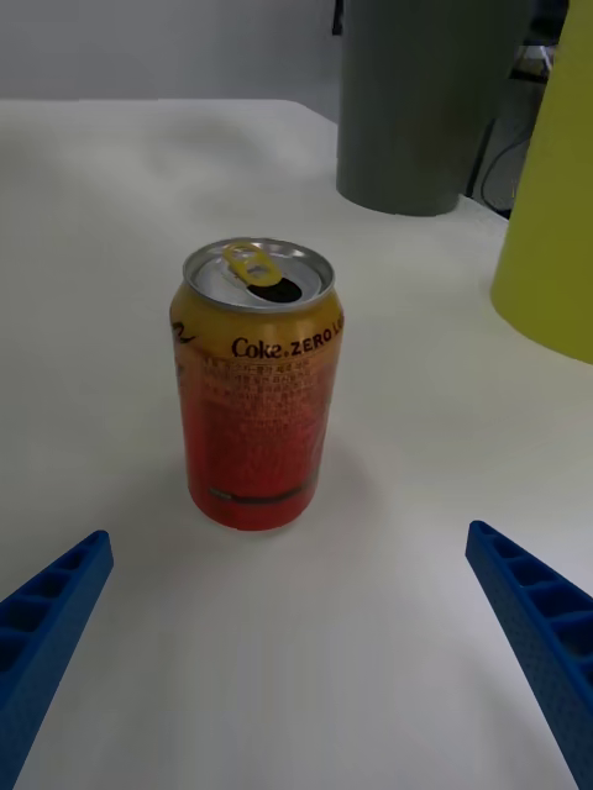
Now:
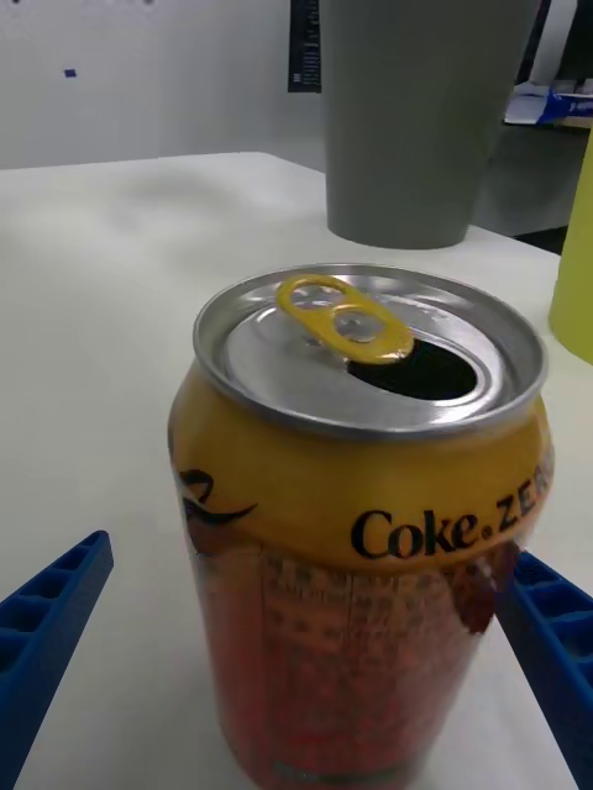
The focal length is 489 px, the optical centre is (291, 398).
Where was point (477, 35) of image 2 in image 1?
[471, 35]
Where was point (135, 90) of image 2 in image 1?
[180, 20]
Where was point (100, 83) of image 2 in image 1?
[146, 10]
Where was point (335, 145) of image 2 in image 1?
[346, 115]
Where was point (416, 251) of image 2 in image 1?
[406, 218]
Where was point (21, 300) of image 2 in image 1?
[70, 228]
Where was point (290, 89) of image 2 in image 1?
[335, 32]
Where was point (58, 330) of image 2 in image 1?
[99, 255]
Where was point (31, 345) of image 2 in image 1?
[78, 265]
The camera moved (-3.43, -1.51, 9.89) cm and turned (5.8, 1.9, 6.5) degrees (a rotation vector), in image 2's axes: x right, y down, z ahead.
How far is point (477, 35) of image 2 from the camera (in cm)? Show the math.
Match in image 1: (471, 35)
Lens distortion: too large to triangulate
Depth ≈ 38.8 cm
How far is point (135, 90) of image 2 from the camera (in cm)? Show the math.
Match in image 1: (180, 20)
Lens distortion: too large to triangulate
Depth ≈ 150.4 cm
